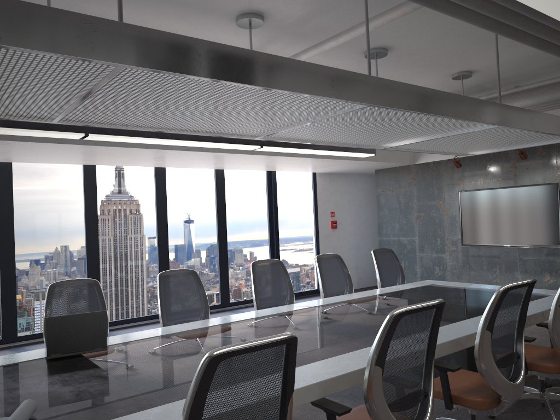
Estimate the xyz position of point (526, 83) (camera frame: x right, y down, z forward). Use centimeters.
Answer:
(347, -178, 681)

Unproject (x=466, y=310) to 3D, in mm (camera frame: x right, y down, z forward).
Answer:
(1572, 849, 4083)

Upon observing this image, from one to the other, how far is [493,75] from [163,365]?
5.60 m

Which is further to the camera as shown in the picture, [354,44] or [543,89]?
[543,89]

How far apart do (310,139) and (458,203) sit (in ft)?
16.2

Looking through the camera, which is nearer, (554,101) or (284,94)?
(284,94)

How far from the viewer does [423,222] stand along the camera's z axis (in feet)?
29.8

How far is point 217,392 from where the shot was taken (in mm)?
1752

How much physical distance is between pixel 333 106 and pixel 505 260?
5.86 metres

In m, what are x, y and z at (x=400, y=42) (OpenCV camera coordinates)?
(1.24, -1.72, 4.98)

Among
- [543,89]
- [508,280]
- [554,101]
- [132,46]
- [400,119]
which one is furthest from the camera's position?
[508,280]

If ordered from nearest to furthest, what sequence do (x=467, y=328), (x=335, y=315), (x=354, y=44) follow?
(x=467, y=328)
(x=335, y=315)
(x=354, y=44)

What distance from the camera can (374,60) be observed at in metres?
5.52

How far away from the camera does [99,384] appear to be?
2574 millimetres

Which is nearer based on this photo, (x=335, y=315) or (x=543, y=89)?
(x=335, y=315)

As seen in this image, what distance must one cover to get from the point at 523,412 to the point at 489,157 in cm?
514

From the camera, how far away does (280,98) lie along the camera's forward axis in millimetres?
2944

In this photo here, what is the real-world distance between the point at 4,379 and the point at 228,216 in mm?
6279

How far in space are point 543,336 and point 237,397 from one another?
5497mm

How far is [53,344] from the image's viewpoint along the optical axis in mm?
3106

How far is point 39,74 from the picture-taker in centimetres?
229

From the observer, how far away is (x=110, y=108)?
3.00 meters

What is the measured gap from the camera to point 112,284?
7.60 metres
